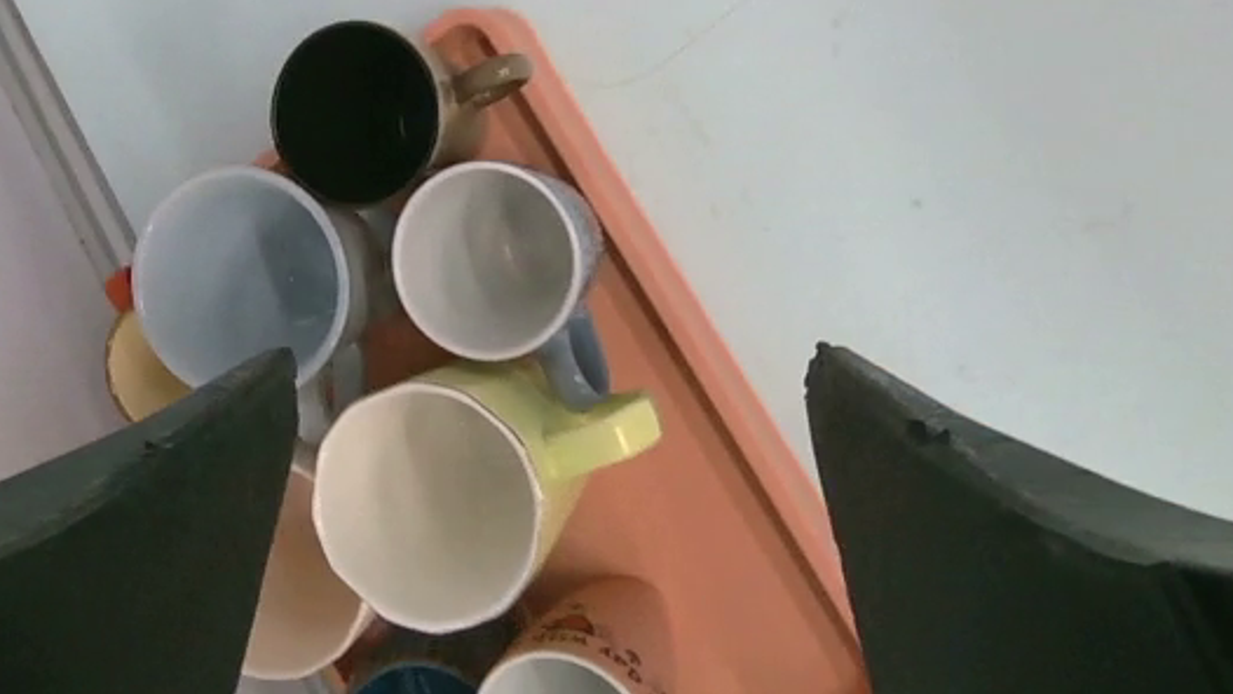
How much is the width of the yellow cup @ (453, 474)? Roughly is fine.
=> 9 centimetres.
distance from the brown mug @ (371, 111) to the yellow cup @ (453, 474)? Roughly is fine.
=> 16 centimetres.
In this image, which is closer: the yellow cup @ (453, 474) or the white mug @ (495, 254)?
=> The yellow cup.
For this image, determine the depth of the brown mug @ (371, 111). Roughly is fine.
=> 38 centimetres.
